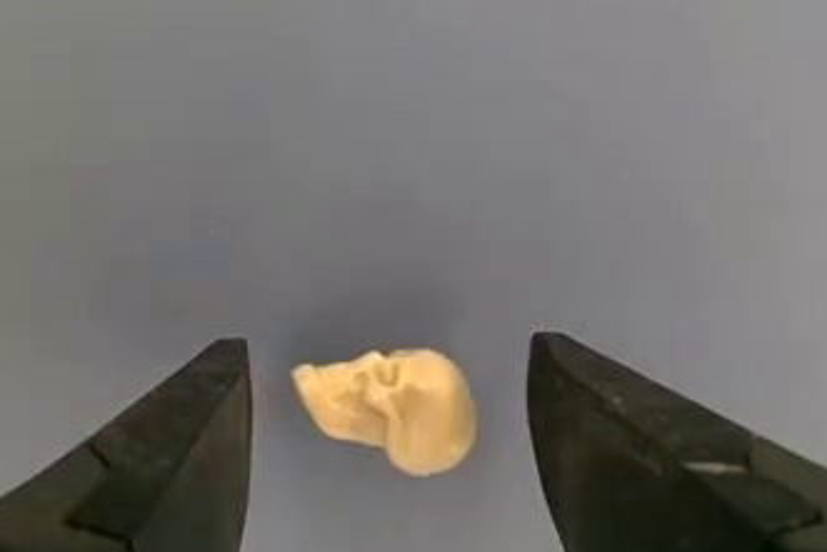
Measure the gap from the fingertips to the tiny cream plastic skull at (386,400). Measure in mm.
2
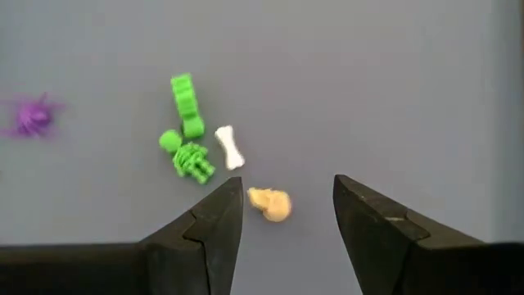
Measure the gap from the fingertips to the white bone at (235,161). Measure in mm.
49
